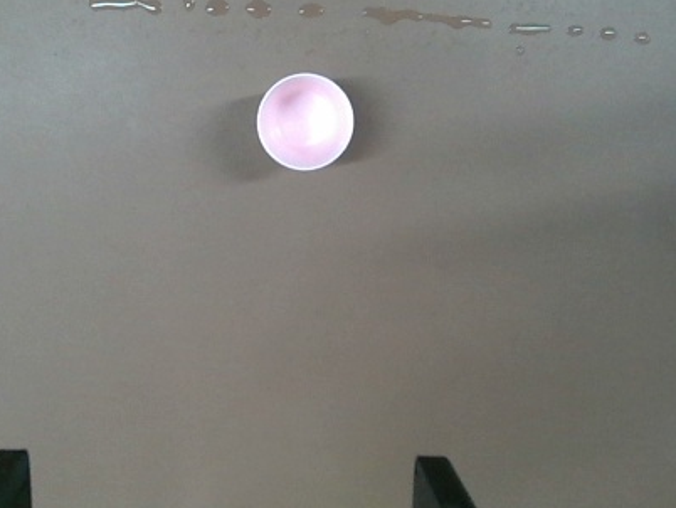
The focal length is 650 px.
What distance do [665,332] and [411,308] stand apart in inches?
10.02

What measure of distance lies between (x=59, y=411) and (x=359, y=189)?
1.248ft

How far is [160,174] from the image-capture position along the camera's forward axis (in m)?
0.602

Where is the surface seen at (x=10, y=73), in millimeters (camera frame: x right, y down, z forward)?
(-301, -167, 567)

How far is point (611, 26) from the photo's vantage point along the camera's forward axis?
60.9 cm

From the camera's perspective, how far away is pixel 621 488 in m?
0.722

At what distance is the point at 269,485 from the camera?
687 millimetres

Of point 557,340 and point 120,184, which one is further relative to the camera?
point 557,340

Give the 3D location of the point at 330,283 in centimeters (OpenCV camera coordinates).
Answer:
(-0.9, 2.9, 64.2)

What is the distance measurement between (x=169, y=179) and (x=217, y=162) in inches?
1.94

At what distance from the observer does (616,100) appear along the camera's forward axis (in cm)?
62.5

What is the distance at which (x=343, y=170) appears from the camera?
617 mm

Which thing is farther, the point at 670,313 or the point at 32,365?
the point at 670,313

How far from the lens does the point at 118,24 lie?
1.860 feet

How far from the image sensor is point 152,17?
56.8 centimetres

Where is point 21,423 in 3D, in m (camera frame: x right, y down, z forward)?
(-0.330, 0.177, 0.646)

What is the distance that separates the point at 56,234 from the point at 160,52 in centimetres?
20.1

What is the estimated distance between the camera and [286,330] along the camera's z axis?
0.649m

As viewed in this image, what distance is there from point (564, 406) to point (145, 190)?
0.473 meters

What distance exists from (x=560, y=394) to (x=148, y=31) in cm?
53.7
